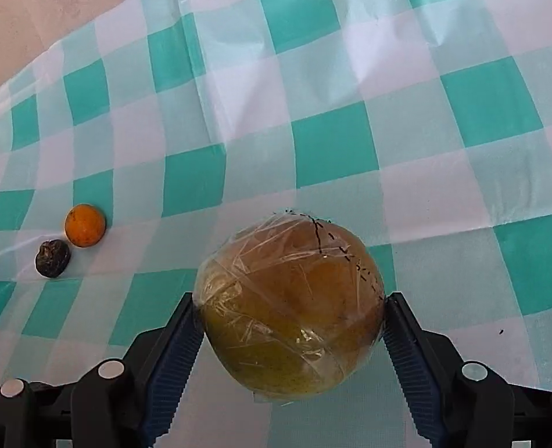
Operator: Estimate the distance between the camera and the spot at pixel (242, 126). Reply in plain English.
Robot: Around 0.275 m.
Operator: Is the spot at pixel (437, 9) more than 0.1 m from where the picture was taken? Reply YES or NO.
Robot: YES.
Operator: What depth would a depth sensor at the camera report for the spot at pixel (374, 412)? Reply in plain English.
Robot: Depth: 0.128 m.
Operator: What is the range offset of the spot at pixel (139, 320) behind the spot at pixel (378, 434)? Reply in plain English.
Robot: It's 0.088 m deeper.
Operator: Quick one: depth of the spot at pixel (128, 324)? Reply in plain English.
Robot: Maybe 0.208 m.
Operator: what is distance of the spot at pixel (456, 4) to the camera
Reply in plain English.
Robot: That's 0.200 m.
Operator: In the actual world, the spot at pixel (128, 324) is how far from the spot at pixel (139, 320)? Reply in plain English.
Robot: They're about 0.009 m apart.
